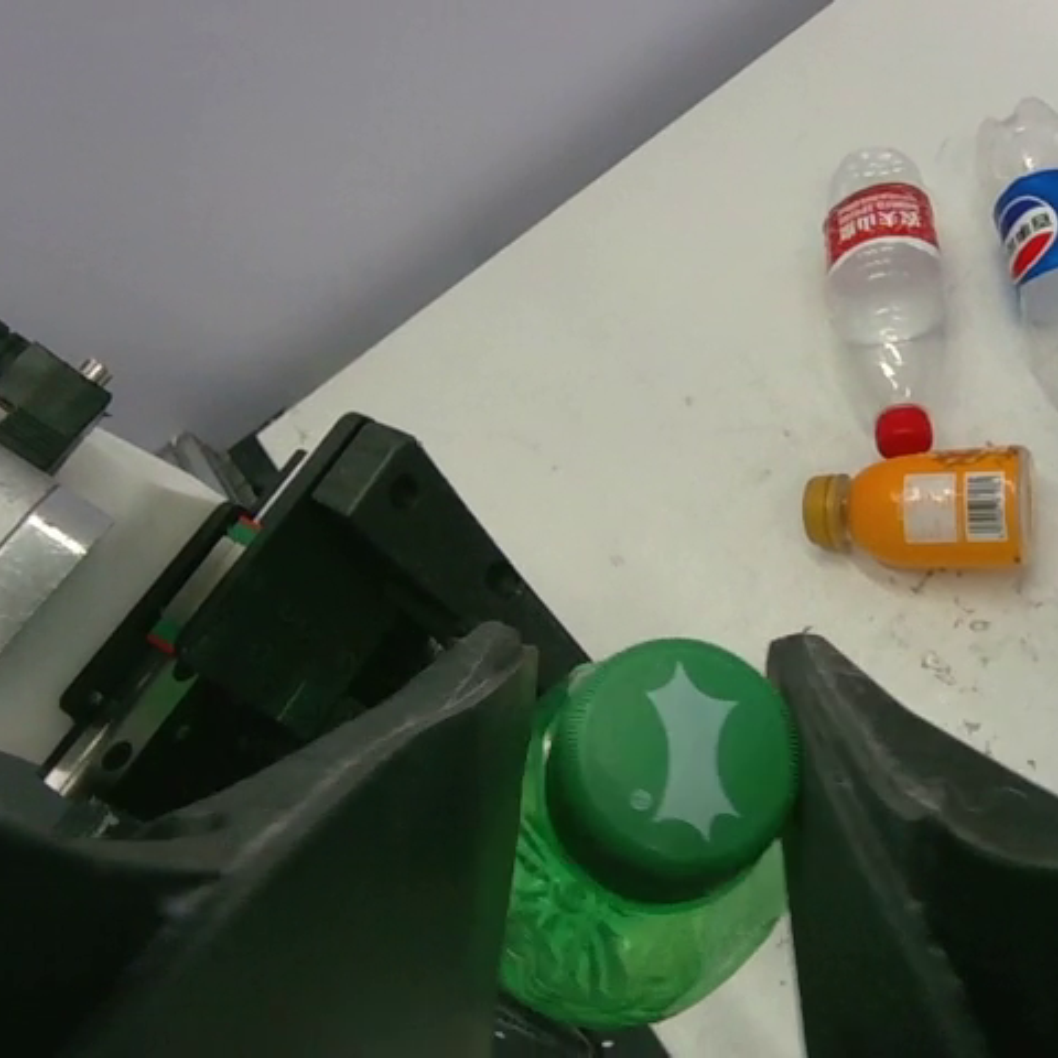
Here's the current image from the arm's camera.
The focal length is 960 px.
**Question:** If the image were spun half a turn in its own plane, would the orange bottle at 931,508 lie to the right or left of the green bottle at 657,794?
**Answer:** Left.

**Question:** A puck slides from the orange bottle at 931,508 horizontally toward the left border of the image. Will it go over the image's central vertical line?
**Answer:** Yes.

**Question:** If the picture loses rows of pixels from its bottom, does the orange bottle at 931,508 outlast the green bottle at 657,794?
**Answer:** Yes.

